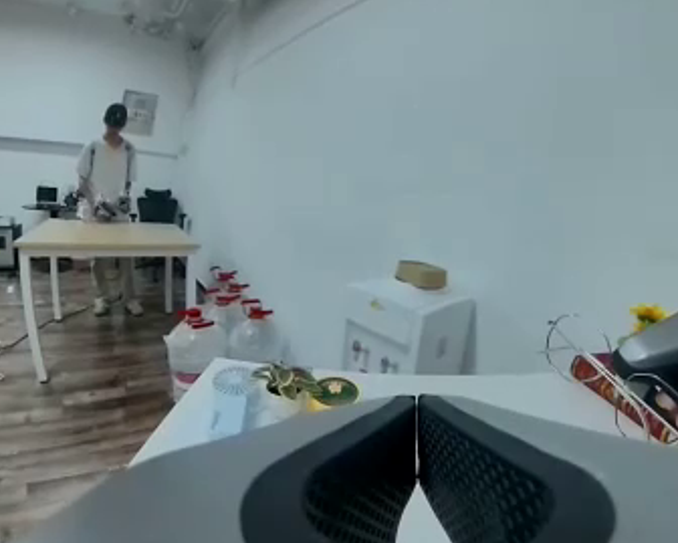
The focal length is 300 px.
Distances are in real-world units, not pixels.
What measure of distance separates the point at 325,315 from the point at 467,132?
1158mm

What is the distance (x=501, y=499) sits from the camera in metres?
0.061

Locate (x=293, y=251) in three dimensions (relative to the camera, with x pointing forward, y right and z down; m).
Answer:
(1.903, -0.279, -0.121)

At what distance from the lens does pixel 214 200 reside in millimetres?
3133

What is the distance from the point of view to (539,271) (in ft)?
2.623

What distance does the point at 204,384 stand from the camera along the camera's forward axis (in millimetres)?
533

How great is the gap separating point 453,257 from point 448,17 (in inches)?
40.15

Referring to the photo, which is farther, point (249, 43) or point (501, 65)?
point (249, 43)

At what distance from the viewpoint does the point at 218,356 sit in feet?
5.314

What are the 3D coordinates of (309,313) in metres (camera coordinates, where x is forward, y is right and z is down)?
(1.795, -0.170, 0.243)

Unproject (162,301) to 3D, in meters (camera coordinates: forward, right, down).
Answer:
(3.061, -1.796, 0.324)

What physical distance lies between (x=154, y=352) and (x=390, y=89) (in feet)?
7.454

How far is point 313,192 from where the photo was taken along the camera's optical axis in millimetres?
1716

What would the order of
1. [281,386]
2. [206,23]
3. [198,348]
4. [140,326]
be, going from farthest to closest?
[206,23], [140,326], [198,348], [281,386]

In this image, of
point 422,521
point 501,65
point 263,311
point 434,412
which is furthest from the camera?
point 263,311

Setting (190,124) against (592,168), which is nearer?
(592,168)

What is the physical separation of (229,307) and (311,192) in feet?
2.623

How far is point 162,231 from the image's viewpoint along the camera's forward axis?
2.327 metres

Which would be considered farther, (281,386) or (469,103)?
(469,103)

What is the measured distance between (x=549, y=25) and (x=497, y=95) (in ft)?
1.041

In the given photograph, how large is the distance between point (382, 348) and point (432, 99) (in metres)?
0.961

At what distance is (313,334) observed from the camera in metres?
1.781

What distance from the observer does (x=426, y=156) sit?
3.627 feet
